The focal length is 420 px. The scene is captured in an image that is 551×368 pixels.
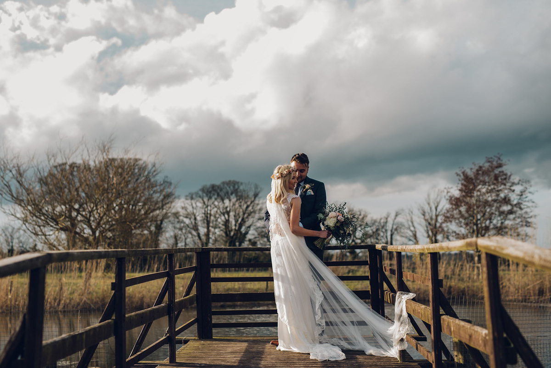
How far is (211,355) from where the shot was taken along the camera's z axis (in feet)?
13.4

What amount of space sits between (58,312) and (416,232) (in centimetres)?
1960

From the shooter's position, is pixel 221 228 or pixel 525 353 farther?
pixel 221 228

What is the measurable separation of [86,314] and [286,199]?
813 cm

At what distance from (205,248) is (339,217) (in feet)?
5.78

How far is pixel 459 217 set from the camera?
61.3ft

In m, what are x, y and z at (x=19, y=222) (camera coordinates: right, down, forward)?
(-8.80, 1.33, 14.40)

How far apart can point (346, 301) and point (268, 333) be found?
6102 millimetres

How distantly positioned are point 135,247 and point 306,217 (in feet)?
38.6

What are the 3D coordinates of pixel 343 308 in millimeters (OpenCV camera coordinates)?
(654, 1206, 4035)

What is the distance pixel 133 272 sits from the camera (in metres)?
13.0

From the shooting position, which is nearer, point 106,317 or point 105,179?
point 106,317

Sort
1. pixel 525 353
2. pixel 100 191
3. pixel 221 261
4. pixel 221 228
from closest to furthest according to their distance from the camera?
pixel 525 353
pixel 221 261
pixel 100 191
pixel 221 228

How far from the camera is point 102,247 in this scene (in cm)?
1432

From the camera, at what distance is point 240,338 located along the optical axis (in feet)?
16.2

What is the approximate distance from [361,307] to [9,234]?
13.3 m

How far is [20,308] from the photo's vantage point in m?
9.66

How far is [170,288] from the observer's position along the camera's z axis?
3.80 meters

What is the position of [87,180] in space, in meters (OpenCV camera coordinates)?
(-6.59, -0.11, 14.62)

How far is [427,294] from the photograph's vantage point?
1242cm

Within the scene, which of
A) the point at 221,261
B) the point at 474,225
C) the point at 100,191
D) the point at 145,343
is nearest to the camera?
the point at 145,343

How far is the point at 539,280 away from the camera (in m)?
8.88

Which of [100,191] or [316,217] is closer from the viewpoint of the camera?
[316,217]
